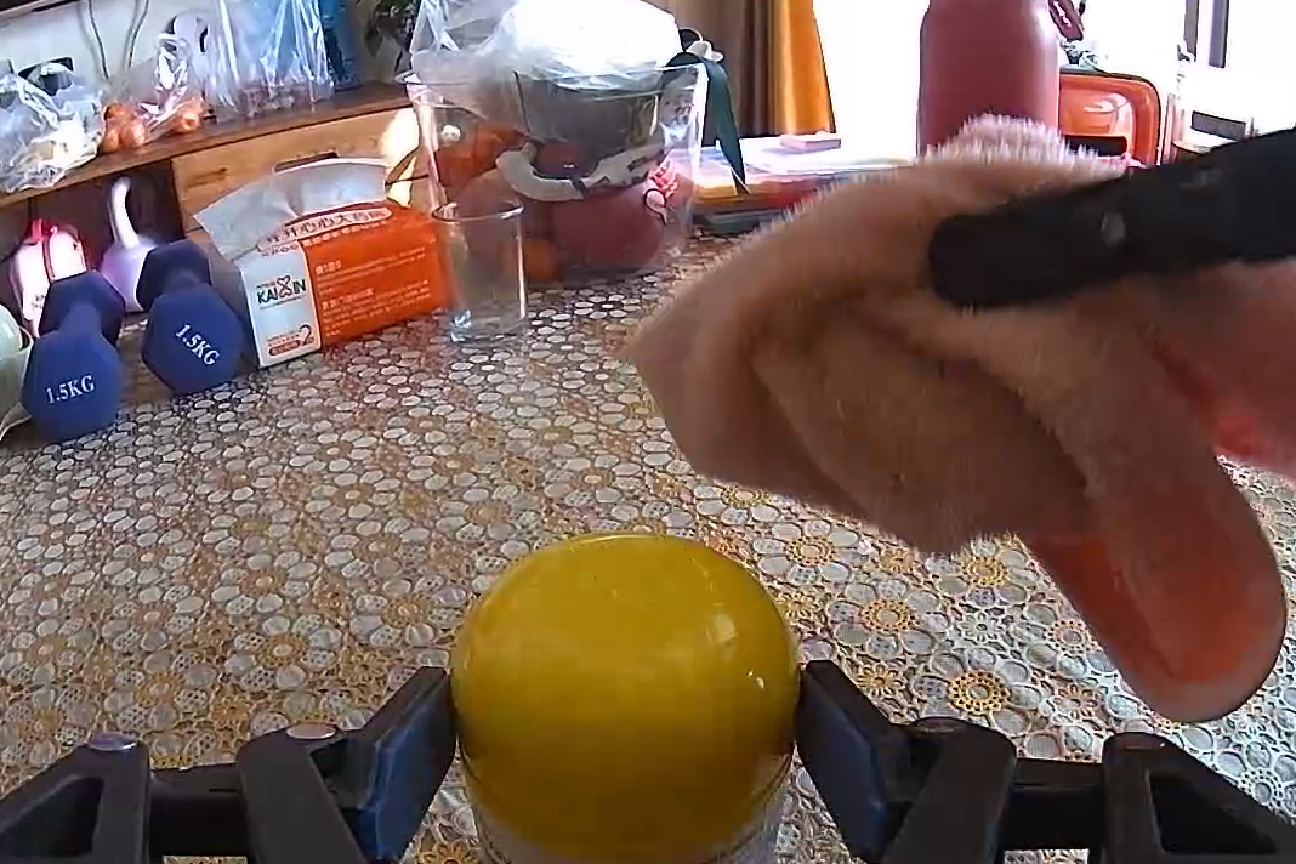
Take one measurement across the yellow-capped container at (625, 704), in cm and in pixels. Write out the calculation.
Actual size ≈ 4.6 cm
Edges: (458, 737), (794, 737)
Size in the image = 794 - 458 = 336 px
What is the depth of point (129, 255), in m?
1.468
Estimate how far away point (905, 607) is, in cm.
31.0
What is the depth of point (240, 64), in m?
1.565
